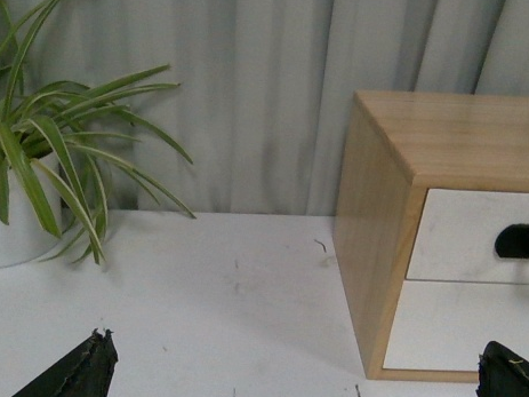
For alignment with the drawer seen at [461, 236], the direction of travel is right.
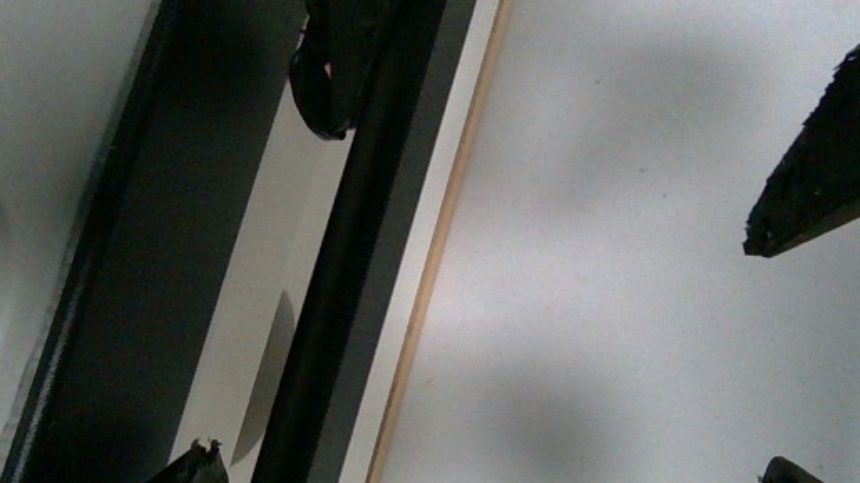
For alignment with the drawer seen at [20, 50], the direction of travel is left.
